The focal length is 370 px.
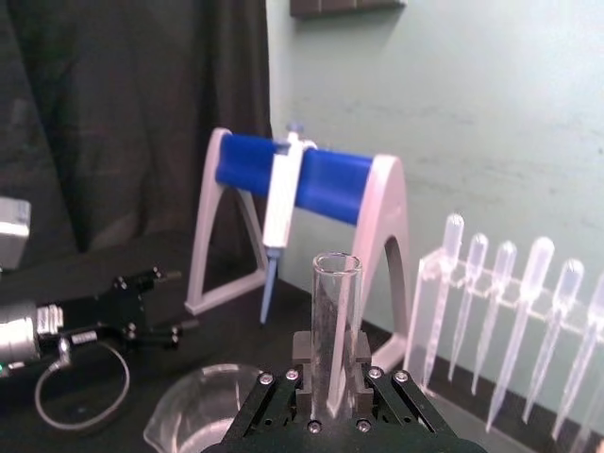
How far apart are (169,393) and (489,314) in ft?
0.91

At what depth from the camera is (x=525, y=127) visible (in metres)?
0.61

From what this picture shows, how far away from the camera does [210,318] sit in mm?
573

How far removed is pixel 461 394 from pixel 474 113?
0.47 meters

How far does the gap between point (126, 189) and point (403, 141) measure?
592mm

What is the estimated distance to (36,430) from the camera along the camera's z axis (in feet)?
1.26

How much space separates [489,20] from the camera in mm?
595

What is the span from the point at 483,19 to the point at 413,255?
46.4 cm

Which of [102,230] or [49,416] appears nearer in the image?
[49,416]

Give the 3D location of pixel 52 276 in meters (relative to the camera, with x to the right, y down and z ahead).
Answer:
(-0.451, 0.090, 0.667)

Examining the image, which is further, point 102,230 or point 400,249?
point 102,230

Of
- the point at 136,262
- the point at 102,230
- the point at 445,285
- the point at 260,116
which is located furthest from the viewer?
the point at 260,116

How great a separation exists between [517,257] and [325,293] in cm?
67.1

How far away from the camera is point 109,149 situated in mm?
744

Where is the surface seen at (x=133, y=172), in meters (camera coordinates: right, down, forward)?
(-0.360, -0.117, 0.792)

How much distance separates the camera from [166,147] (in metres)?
0.82

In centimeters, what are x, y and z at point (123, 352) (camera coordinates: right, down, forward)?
(-23.7, 16.7, 49.1)

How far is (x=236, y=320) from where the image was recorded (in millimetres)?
571

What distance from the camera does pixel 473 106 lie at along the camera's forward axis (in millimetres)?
651

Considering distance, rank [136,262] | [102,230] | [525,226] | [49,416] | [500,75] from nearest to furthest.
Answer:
1. [49,416]
2. [500,75]
3. [525,226]
4. [136,262]
5. [102,230]

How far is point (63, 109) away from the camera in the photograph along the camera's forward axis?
2.198ft

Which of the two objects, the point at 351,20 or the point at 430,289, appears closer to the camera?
the point at 430,289

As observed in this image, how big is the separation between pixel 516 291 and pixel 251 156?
33.4 centimetres
